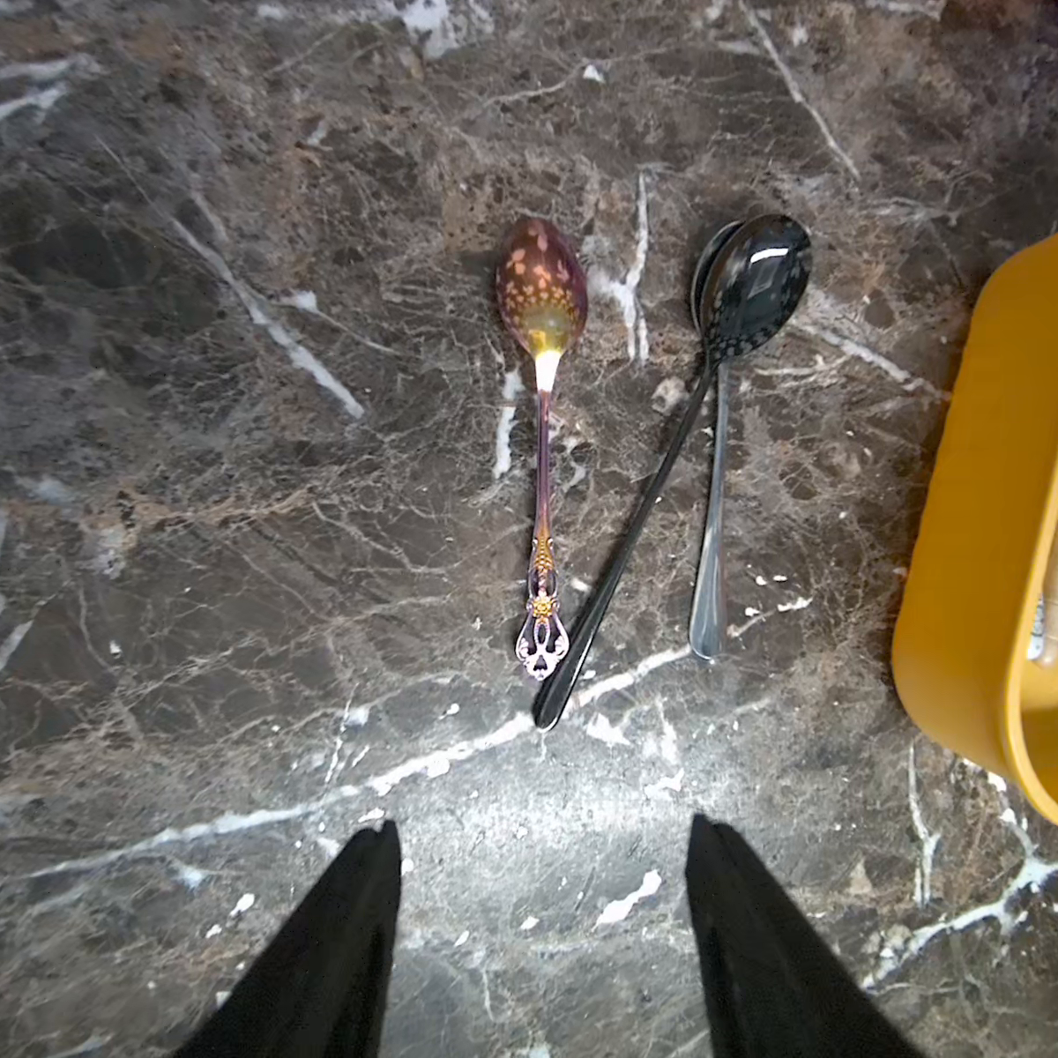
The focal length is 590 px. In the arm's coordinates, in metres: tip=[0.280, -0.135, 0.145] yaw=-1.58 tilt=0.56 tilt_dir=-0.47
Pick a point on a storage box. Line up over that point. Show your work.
Storage box: at (957, 567)
Where the gripper would land: (438, 667)
Gap right in the picture ≈ 0.204 m
Gap up in the picture ≈ 0.034 m
Picture right, in the arm's axes = (cos(yaw), sin(yaw)) = (cos(-1.58), sin(-1.58)) = (-0.009, -1.000)
Picture up, in the arm's axes = (-sin(yaw), cos(yaw)) = (1.000, -0.009)
Move = gap right × picture right + gap up × picture up = 0.204 × (-0.009, -1.000) + 0.034 × (1.000, -0.009) = (0.032, -0.204) m
Target = tip + move = (0.280, -0.135) + (0.032, -0.204) = (0.312, -0.339) m
Distance to move = √(0.032² + (-0.204)²) = 0.206 m
Lined up before the move (within 0.02 m)? 0.206 ≥ 0.02, so no
